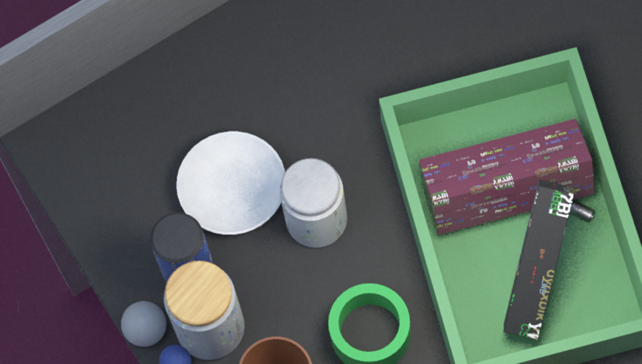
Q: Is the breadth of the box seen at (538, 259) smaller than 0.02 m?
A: nope
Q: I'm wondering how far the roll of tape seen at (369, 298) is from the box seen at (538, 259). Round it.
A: 0.2 m
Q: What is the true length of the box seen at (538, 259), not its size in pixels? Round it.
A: 0.2 m
